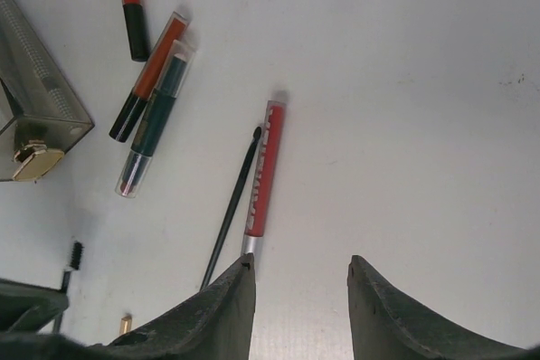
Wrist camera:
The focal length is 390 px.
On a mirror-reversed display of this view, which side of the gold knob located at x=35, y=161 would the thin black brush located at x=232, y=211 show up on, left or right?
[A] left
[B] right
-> A
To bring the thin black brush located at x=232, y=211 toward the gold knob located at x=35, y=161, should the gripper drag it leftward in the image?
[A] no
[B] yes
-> B
